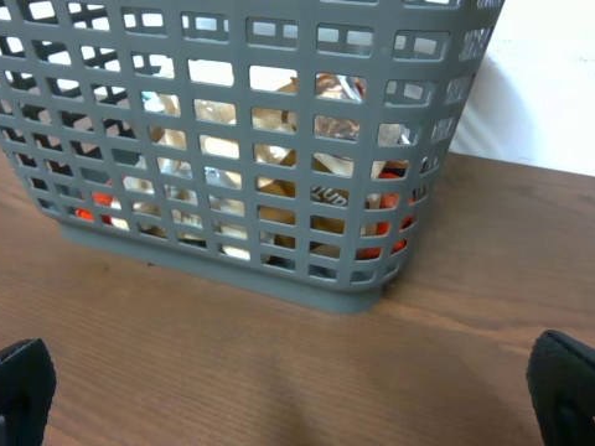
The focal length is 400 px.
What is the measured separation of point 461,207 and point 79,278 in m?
0.401

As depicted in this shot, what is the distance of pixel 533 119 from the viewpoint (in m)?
0.525

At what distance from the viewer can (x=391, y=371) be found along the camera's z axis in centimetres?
28.4

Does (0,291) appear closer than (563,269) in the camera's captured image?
Yes

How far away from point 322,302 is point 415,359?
81mm

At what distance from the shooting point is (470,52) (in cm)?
19.6

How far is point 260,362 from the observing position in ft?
0.939

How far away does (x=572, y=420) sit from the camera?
8.2 cm

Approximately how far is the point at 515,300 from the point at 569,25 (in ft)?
1.121

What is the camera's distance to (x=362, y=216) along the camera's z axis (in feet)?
0.803

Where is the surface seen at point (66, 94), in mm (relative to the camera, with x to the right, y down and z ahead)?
(-155, -86, 267)

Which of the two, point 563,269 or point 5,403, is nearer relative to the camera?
point 5,403

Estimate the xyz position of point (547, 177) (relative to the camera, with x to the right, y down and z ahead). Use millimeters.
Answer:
(330, -60, 528)

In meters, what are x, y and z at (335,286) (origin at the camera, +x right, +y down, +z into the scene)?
(0.028, 0.046, 0.292)

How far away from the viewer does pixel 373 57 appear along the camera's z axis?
0.184 meters

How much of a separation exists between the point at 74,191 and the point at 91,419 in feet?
0.602

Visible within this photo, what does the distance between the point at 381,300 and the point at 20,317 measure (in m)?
0.288

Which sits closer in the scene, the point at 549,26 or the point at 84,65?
the point at 84,65

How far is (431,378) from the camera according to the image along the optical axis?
11.02 inches

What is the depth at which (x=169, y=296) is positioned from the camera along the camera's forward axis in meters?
0.334

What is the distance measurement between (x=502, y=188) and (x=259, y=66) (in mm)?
404

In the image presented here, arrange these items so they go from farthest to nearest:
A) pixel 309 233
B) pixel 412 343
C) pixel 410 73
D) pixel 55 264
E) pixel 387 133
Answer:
pixel 55 264, pixel 412 343, pixel 309 233, pixel 387 133, pixel 410 73

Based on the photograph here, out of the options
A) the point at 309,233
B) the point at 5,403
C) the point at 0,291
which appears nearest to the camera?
the point at 5,403
